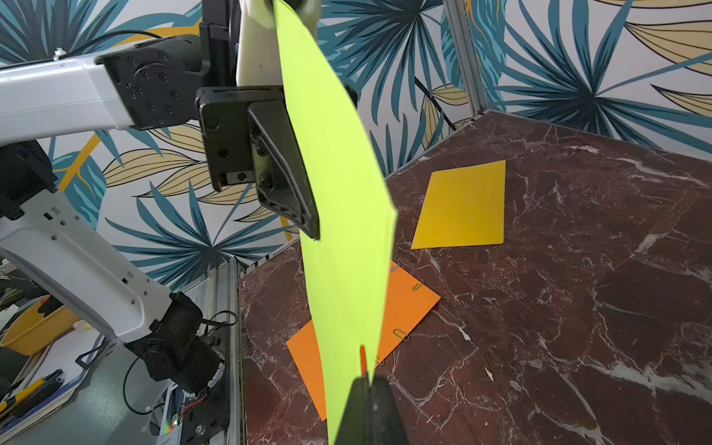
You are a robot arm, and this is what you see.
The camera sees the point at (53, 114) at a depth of 27.9 cm.
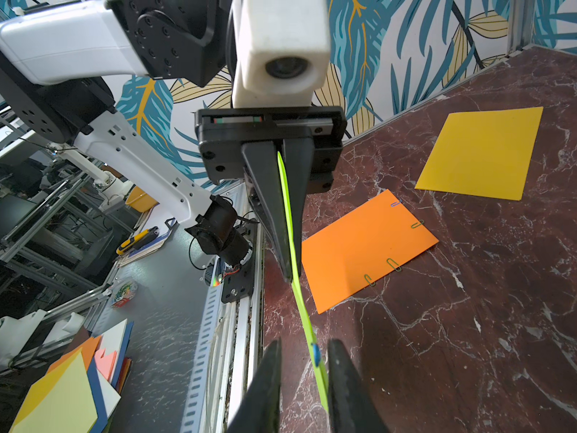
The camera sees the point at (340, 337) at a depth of 34.6 cm.
